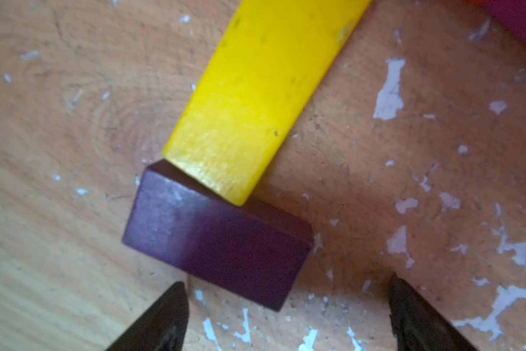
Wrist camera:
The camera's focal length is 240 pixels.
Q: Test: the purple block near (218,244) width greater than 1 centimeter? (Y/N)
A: Y
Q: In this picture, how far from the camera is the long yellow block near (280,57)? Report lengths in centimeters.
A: 7.0 centimeters
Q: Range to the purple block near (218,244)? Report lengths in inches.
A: 3.2 inches
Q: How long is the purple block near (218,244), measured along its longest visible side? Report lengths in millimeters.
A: 59 millimeters
